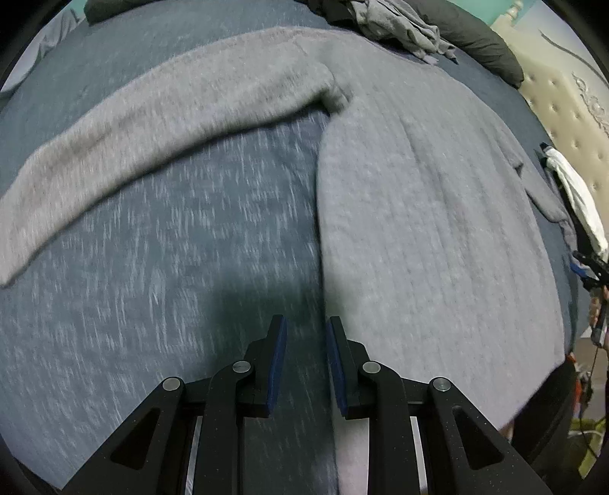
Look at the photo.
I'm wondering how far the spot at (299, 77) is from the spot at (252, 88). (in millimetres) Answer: 60 mm
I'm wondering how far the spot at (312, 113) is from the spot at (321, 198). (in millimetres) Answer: 97 mm
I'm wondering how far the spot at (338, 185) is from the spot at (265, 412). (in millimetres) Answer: 169 mm
